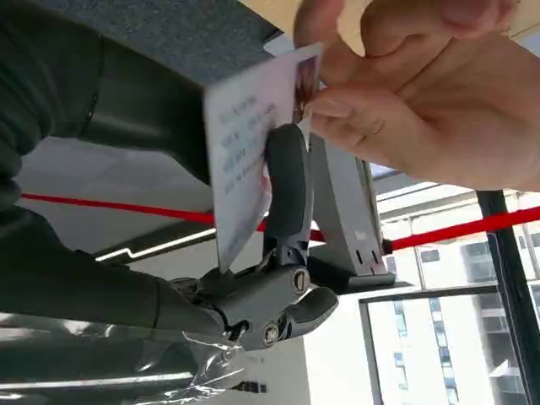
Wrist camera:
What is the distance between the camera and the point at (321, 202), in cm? 123 cm
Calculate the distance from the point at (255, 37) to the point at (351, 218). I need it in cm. 83 cm
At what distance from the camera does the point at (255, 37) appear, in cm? 147 cm
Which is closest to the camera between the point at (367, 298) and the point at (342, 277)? the point at (342, 277)
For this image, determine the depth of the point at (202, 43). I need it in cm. 147 cm
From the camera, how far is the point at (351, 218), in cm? 122 cm
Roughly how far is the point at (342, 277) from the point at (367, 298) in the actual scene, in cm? 279 cm
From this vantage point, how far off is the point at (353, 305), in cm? 340 cm
